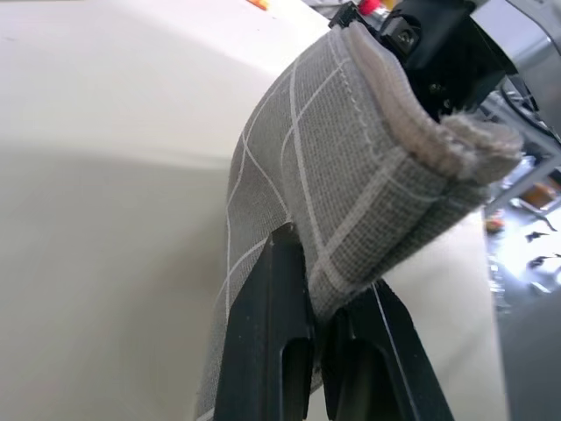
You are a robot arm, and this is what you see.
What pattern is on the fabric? It has a checked pattern of thin, pale lines.
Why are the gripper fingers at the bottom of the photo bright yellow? They aren't yellow; they're black.
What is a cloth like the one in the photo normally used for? Wiping or drying things
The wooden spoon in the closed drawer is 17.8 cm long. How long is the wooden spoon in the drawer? The wooden spoon is 17.8 cm long.
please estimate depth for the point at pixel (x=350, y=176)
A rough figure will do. 6 cm
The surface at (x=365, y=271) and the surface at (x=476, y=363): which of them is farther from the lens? the surface at (x=476, y=363)
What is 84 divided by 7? 84 divided by 7 is 12.
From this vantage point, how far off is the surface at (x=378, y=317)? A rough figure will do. 6 cm
